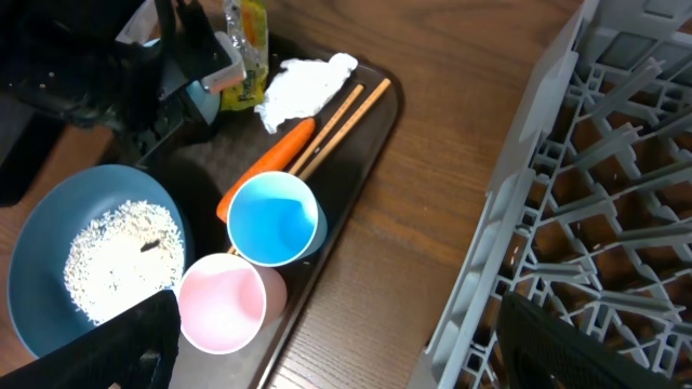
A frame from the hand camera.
Tell me how far the end effector's fingertips are from the brown serving tray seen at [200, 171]. Reply in plain English. -> 13.6 in in a straight line.
How deep is the carrot relative to the fingertips, in the gripper's pointing direction? Reply in plain English. -> 10.7 in along the approach axis.
what's the side-to-side gap from the fingers to the carrot
Reply in plain English. -> 2.5 in to the left.
Need the left-right offset of the cup seen at [231, 292] wrt the fingertips. Reply in plain English. -> Just about 3.7 in to the left.
What's the sideways correction so the jaws line up with the small light blue dish seen at [49, 323]? Reply in plain English. -> 11.8 in to the left, roughly.
Does the robot need to move its hand up or down, as its camera sees things, to point at the small light blue dish seen at [49, 323]? Reply in plain English. -> Down in the wrist-cam view.
